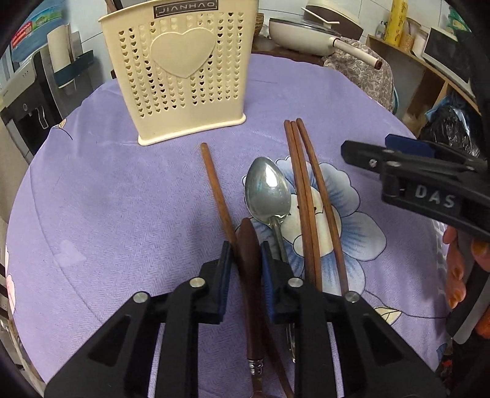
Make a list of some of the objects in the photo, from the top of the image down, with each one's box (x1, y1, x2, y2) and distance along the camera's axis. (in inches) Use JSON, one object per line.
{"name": "brown wooden chopstick", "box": [284, 120, 321, 288], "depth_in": 5.1}
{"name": "brown wooden chopstick", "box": [201, 143, 294, 398], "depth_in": 3.5}
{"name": "metal spoon", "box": [245, 157, 291, 263], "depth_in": 5.4}

